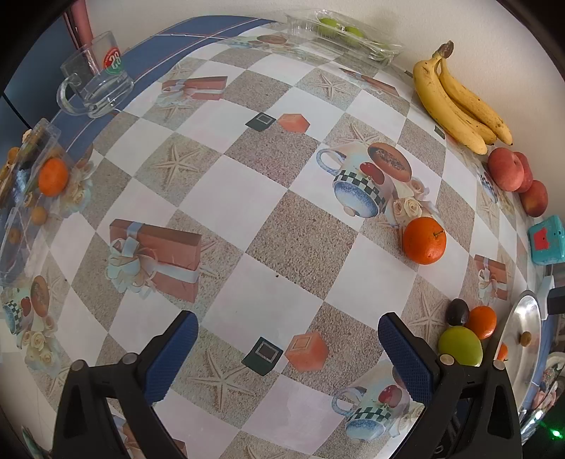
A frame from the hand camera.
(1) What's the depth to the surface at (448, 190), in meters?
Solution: 0.191 m
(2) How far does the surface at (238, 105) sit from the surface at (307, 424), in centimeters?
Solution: 29.8 cm
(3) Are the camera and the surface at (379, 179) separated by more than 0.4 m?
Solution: nope
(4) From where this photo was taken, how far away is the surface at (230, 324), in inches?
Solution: 5.5 in
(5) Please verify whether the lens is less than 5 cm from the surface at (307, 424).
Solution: nope
